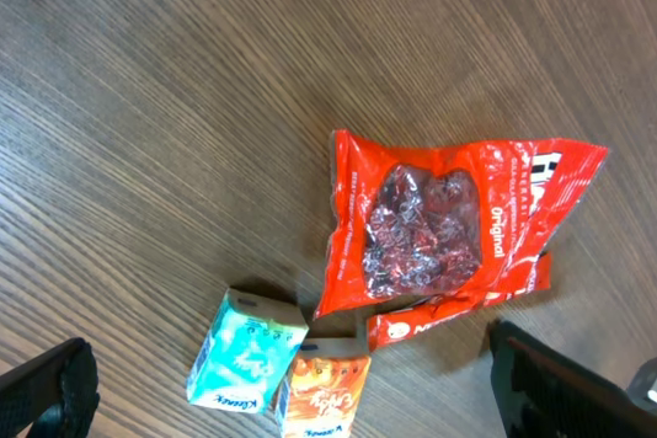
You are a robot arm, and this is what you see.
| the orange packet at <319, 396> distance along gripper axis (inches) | 4 |
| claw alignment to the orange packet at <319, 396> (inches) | 1 to the right, 6 down |
